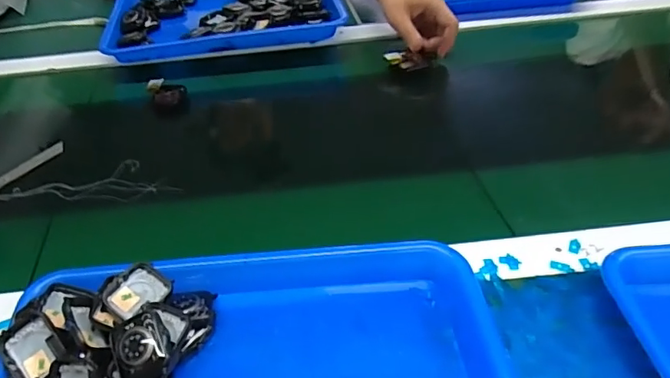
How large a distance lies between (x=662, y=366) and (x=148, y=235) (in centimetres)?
52.3

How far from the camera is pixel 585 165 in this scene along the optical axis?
1.668 feet

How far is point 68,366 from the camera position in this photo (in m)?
0.298

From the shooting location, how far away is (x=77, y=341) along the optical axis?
0.305m

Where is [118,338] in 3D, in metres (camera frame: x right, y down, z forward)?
(-0.143, 0.098, 0.315)

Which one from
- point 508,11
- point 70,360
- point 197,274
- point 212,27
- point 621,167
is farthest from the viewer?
point 508,11

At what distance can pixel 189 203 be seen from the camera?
2.095ft

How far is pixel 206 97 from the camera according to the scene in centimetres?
110.2

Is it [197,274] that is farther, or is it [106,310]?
[197,274]

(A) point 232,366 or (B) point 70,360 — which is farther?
(A) point 232,366

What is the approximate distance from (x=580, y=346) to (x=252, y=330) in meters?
0.231

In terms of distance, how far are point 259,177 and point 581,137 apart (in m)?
0.811

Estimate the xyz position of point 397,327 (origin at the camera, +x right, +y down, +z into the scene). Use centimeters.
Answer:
(4.5, 10.1, 36.9)

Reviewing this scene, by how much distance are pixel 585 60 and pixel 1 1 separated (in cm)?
117.4

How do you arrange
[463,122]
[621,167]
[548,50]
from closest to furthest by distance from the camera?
[621,167]
[548,50]
[463,122]

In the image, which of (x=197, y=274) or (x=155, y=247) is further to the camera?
(x=155, y=247)

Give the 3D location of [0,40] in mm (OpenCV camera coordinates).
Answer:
(-521, -231, 753)

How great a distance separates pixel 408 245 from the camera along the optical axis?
0.389 m

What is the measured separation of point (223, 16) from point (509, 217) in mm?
478

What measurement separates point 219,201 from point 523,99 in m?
1.006

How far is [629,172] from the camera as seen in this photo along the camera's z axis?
502 mm

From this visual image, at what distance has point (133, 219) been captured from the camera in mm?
596

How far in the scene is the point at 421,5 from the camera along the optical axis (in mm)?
661
